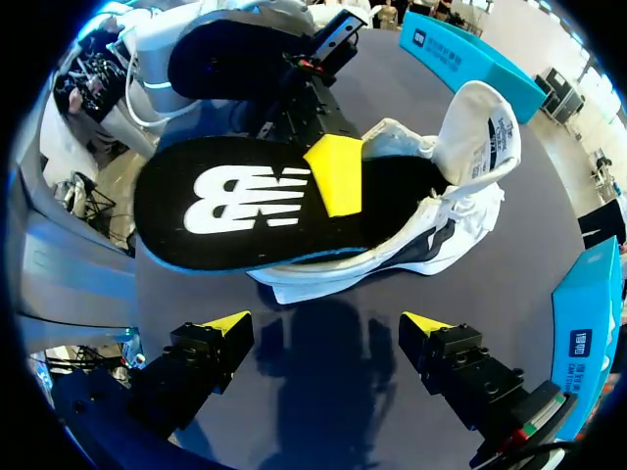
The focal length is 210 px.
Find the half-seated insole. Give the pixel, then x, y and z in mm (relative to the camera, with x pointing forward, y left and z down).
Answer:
(246, 202), at (73, 31, -15)

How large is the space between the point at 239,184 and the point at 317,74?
0.280ft

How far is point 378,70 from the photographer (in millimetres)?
323

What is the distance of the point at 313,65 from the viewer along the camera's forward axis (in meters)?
0.091

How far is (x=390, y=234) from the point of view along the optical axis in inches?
4.41

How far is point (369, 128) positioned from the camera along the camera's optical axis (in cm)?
25.9

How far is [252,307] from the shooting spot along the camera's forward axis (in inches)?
7.54

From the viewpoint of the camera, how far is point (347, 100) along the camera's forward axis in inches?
11.06

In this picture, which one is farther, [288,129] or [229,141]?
[288,129]

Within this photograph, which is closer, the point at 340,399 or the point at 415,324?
the point at 415,324

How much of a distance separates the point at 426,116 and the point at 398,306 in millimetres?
308

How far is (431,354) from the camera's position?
2.64 inches

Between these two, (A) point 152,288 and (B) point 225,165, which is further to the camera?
(A) point 152,288

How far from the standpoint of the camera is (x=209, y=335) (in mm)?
66

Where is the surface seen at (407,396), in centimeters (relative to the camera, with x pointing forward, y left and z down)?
(16.2, -8.5, 16.6)

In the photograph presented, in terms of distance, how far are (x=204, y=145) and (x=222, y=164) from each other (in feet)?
0.041

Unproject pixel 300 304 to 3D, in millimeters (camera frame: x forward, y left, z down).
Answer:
(193, 26, 62)

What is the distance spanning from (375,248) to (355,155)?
2.01 inches
